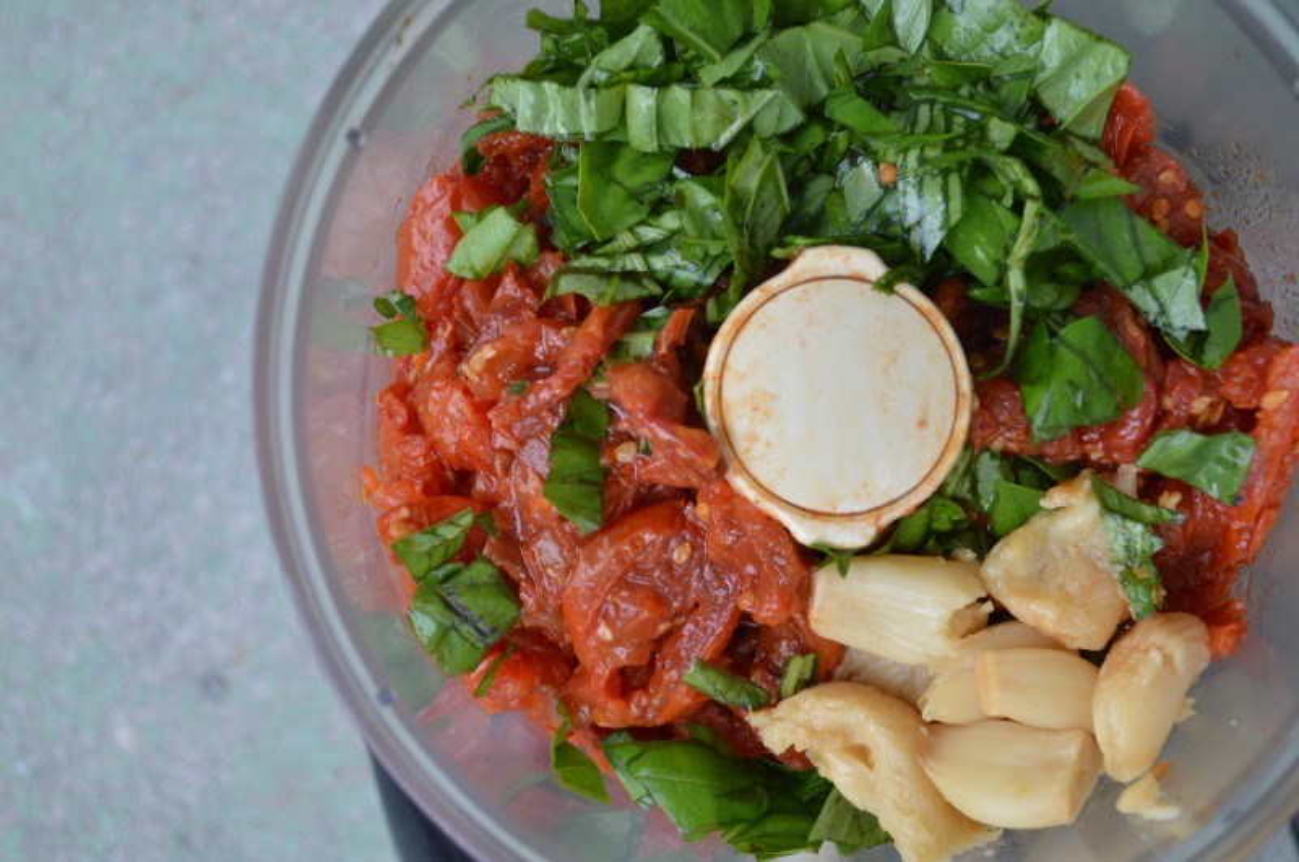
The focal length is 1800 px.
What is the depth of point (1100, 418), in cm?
22.1
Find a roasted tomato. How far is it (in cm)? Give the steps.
Position in the image: (643, 619)
Endpoints: (617, 726), (673, 502)
Size in the image = sqrt((673 - 617)**2 + (726 - 502)**2) = 231 px
Physical size ~ 3.0 cm
Distance from the camera = focal length * physical size / size in the image = 1800 * 3.0 / 231 = 23.4 cm
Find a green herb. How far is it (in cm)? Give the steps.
Position in the image: (1134, 546)
Endpoints: (1096, 476), (1150, 614)
Size in the image = sqrt((1150 - 1096)**2 + (614 - 476)**2) = 148 px
Physical size ~ 1.8 cm
Distance from the camera = focal length * physical size / size in the image = 1800 * 1.8 / 148 = 21.9 cm
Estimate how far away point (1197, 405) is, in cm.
22.6
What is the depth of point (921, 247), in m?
0.229
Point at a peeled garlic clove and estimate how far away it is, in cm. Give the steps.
Position in the image: (1012, 771)
Endpoints: (921, 760), (1095, 783)
Size in the image = sqrt((1095 - 921)**2 + (783 - 760)**2) = 176 px
Physical size ~ 2.2 cm
Distance from the camera = focal length * physical size / size in the image = 1800 * 2.2 / 176 = 22.5 cm
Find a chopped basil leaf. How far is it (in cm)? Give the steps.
Position in the image: (689, 783)
Endpoints: (601, 745), (765, 812)
Size in the image = sqrt((765 - 601)**2 + (812 - 745)**2) = 177 px
Physical size ~ 2.3 cm
Distance from the camera = focal length * physical size / size in the image = 1800 * 2.3 / 177 = 23.4 cm
